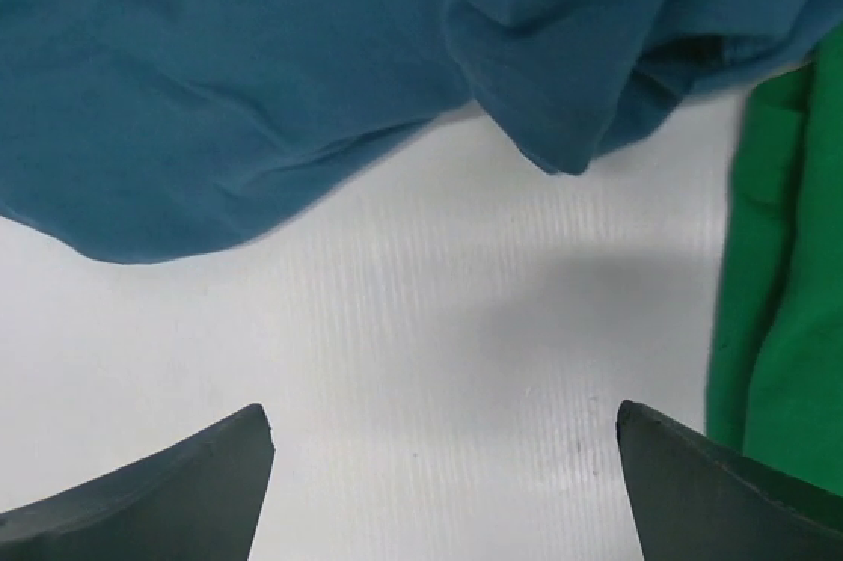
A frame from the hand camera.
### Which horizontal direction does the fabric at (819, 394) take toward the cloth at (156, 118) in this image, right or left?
left

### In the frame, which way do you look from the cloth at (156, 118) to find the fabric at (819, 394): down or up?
down

